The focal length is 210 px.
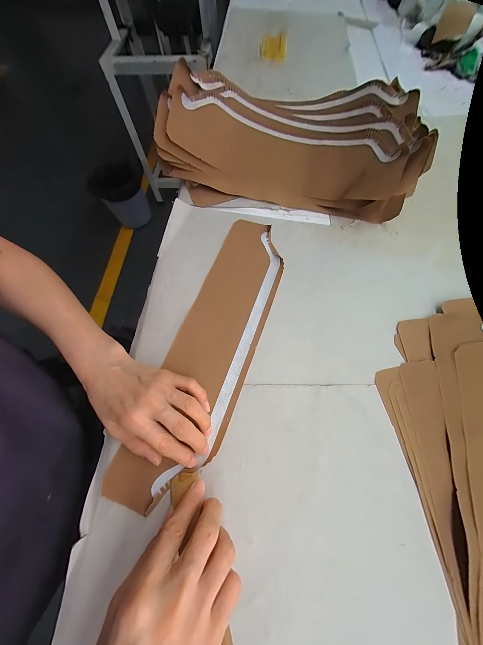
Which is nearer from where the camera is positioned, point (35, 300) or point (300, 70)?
point (35, 300)

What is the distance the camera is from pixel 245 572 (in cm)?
20.6

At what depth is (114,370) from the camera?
0.238 m

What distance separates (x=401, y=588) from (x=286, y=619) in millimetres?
113

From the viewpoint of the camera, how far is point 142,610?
0.136 metres

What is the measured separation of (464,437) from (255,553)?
252 millimetres

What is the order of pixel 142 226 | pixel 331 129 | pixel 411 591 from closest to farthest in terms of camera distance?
pixel 411 591 → pixel 331 129 → pixel 142 226

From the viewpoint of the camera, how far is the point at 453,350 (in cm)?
27.2

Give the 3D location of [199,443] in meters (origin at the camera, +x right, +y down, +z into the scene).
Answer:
(-0.044, 0.127, 0.225)

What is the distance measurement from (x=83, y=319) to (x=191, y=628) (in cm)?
29.3

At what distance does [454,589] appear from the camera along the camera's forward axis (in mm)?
198

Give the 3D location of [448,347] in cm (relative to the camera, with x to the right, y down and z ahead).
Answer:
(26.7, 3.2, 27.5)

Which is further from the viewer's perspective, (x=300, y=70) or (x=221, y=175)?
(x=300, y=70)

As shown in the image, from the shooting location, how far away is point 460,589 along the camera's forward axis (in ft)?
0.645

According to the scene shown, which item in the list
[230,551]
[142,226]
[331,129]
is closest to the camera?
[230,551]

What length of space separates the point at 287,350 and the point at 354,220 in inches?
10.47

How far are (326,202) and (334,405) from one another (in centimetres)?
33.2

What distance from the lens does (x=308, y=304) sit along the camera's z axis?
32.1 cm

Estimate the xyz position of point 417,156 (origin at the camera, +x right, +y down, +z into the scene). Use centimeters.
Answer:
(24.9, -23.4, 30.2)

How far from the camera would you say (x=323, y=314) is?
316 millimetres

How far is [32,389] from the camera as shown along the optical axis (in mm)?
217

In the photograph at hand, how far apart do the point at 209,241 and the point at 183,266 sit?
0.062m
